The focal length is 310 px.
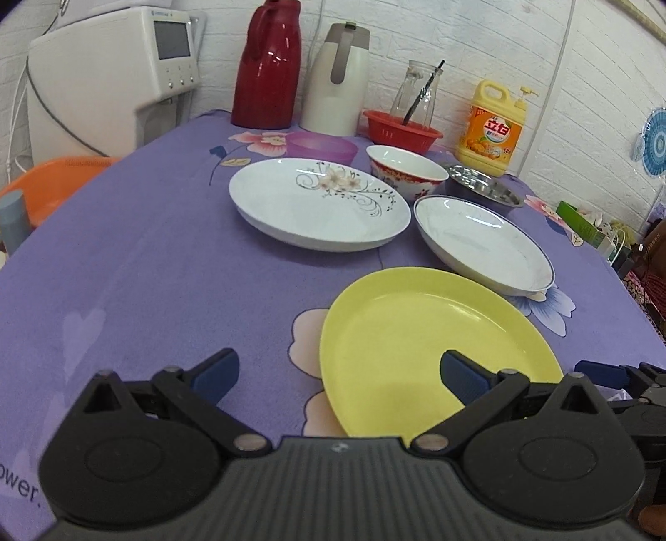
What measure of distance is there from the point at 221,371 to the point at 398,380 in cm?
10.8

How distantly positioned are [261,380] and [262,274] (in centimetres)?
9.2

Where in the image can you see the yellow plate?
(433, 333)

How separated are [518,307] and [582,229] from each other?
783 mm

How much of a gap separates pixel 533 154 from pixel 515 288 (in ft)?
2.551

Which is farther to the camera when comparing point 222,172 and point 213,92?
point 213,92

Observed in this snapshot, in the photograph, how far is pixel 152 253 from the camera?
8.62 inches

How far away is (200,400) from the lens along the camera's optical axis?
0.073 metres

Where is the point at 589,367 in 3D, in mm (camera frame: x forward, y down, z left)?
(198, 79, -214)

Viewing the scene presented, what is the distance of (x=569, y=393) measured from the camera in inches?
2.75

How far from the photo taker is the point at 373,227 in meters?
0.311

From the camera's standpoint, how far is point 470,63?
621 millimetres

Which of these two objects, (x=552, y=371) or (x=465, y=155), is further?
(x=465, y=155)

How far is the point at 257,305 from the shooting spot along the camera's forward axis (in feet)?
0.676

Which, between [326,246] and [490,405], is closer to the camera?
[490,405]

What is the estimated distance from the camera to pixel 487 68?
24.58 inches

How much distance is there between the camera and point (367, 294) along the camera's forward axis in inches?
8.61

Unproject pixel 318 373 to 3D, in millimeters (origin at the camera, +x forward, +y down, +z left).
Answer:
(177, 57, 15)
